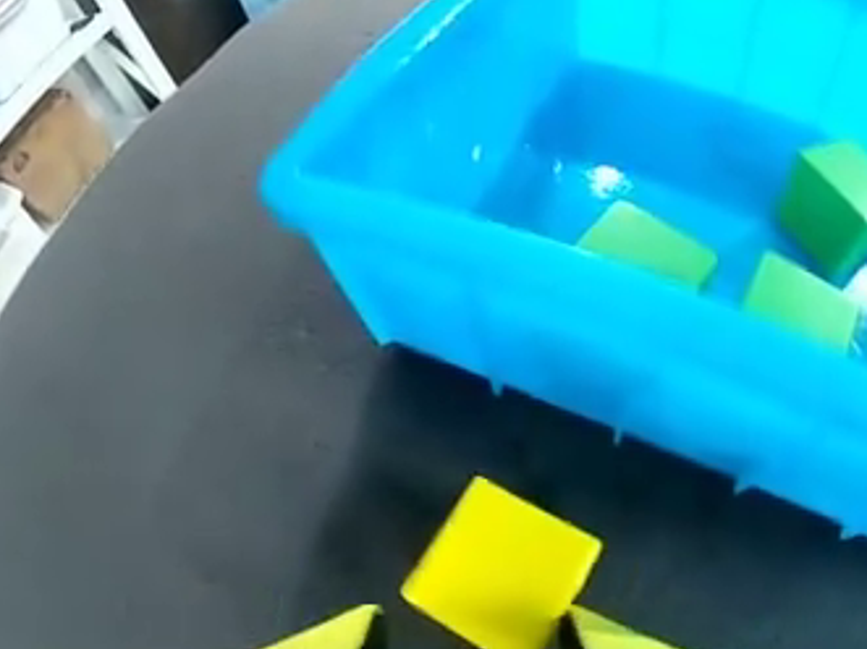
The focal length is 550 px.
### If I tell you to grab whichever is farther right in the image, which do you take, the stray cube at pixel column 792, row 297 or the yellow cube at pixel column 506, row 566?
the stray cube

### From the viewpoint of someone facing the lens, which side is the stray cube at pixel column 792, row 297 on when compared to the green cube at pixel column 635, row 236, right or left?
left

### If the photo is cropped starting at the upper edge, would the yellow cube at pixel column 506, row 566 be removed before the green cube at pixel column 635, row 236?
no

